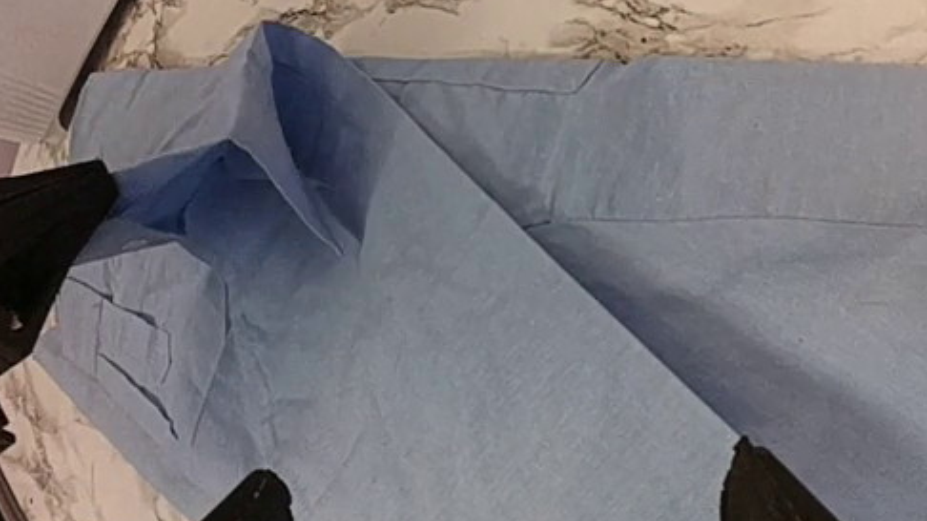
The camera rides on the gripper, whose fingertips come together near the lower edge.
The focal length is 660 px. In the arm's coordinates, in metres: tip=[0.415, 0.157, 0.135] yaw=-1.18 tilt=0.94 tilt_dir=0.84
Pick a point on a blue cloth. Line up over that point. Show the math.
Blue cloth: at (489, 300)
Going straight down, the gripper lands at: (678, 452)
Gap right in the image: about -0.065 m
Gap up in the image: about 0.055 m
Image right, in the arm's axes = (cos(yaw), sin(yaw)) = (cos(-1.18), sin(-1.18)) = (0.381, -0.925)
Image up, in the arm's axes = (-sin(yaw), cos(yaw)) = (0.925, 0.381)
Move = gap right * image right + gap up * image up = -0.065 * (0.381, -0.925) + 0.055 * (0.925, 0.381) = (0.026, 0.081) m
Target = tip + move = (0.415, 0.157) + (0.026, 0.081) = (0.441, 0.238) m
Distance to move = sqrt(0.026^2 + 0.081^2) = 0.085 m
Lined up already (within 0.02 m)? 0.085 >= 0.02, so no
